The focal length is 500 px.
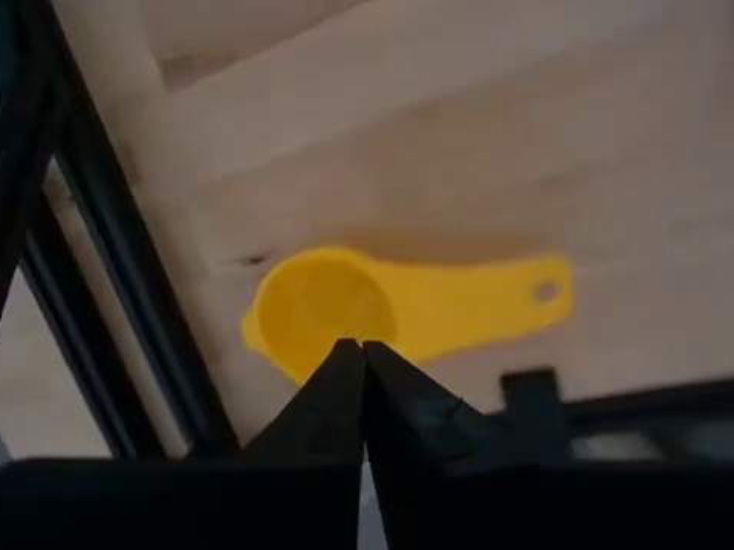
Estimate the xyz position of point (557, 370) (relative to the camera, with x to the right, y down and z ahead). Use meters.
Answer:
(0.090, 0.046, 0.244)

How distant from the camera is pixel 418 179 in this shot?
0.23 metres

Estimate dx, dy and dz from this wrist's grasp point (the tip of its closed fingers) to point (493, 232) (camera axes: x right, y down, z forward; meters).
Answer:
(0.056, -0.039, 0.120)

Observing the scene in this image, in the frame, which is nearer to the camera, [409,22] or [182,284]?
[409,22]

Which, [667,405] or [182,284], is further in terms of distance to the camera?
[182,284]

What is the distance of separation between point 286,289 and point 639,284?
0.506 ft

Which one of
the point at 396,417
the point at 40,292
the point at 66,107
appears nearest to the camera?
the point at 396,417

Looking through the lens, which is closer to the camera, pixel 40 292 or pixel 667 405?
pixel 667 405

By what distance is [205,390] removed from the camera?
28.4 centimetres

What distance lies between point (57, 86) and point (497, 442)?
0.856 ft

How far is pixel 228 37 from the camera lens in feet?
0.74

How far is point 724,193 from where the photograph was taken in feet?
0.68

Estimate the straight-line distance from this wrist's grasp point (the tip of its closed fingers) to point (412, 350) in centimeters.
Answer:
11.5

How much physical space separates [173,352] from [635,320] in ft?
0.77

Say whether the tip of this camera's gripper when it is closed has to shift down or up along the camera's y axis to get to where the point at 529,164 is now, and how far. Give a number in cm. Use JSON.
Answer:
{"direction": "up", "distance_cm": 6.8}

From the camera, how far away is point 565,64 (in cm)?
20.4

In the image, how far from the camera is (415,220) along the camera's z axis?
23.5 cm

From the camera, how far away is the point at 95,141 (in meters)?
0.25

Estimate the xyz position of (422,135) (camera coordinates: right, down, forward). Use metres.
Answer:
(0.024, -0.062, 0.223)

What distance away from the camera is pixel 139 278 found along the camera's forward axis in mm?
261

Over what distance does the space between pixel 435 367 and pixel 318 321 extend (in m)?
0.07

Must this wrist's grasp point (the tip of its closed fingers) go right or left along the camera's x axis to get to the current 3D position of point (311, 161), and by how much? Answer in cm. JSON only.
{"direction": "left", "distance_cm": 2.7}

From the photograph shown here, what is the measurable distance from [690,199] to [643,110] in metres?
0.04

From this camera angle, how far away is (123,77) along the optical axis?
0.791 feet

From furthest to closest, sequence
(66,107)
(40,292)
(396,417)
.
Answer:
(40,292) → (66,107) → (396,417)

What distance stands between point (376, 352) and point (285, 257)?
16.3 cm

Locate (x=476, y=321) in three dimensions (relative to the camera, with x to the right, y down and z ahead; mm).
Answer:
(46, 20, 217)
